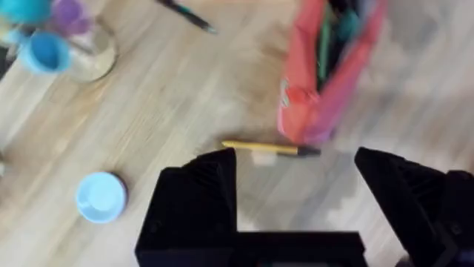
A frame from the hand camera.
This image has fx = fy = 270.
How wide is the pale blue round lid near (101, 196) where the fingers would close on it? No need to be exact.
Approximately 3 inches

